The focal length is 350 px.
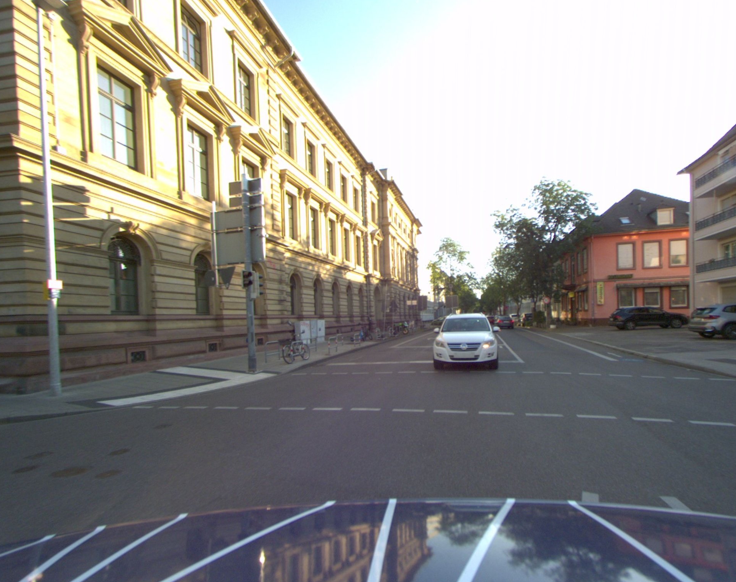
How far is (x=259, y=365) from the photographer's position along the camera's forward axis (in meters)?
13.2

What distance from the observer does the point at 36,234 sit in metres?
9.13

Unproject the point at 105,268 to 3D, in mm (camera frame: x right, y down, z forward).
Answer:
(-7370, -576, 10625)

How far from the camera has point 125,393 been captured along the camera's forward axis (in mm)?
8966

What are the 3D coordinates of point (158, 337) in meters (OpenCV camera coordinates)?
(-6.73, 1.56, 11.80)

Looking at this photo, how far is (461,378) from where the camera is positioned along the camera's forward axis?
8803 mm

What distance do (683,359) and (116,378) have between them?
17.6 m

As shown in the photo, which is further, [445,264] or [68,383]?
[445,264]

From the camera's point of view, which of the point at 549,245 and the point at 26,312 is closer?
the point at 26,312

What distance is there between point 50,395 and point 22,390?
846 millimetres

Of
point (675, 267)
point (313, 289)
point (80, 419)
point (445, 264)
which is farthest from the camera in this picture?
point (445, 264)

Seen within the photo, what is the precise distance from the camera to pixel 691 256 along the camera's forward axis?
23.2m

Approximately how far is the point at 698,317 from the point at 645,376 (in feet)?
32.9

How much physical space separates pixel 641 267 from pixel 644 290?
6.49ft

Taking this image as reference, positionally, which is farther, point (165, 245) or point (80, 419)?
point (165, 245)

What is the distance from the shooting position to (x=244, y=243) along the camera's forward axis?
11586 millimetres

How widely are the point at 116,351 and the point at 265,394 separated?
16.7 ft

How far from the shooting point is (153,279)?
12021mm

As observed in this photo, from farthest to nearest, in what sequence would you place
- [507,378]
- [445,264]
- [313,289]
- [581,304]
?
1. [445,264]
2. [581,304]
3. [313,289]
4. [507,378]

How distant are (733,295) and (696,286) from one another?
361cm

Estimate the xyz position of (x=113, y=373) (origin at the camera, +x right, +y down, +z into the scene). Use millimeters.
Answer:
(-7153, 2369, 10286)

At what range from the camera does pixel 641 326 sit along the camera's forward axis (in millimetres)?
23139

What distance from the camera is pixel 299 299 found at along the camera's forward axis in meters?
22.2
